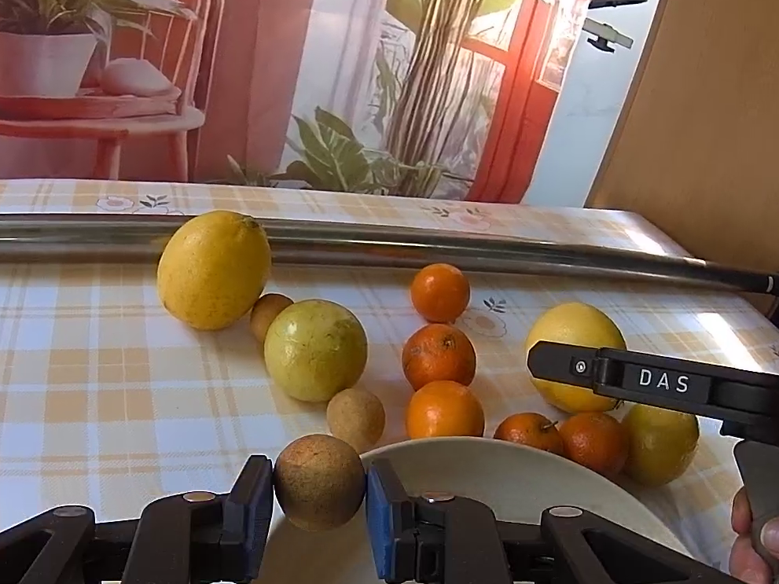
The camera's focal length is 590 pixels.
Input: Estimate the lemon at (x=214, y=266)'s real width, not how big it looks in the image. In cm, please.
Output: 5.2 cm
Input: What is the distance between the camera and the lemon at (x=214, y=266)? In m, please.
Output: 0.272 m
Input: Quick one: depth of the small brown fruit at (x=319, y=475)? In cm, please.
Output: 13.7 cm
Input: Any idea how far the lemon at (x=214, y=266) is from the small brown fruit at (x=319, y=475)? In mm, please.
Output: 157 mm
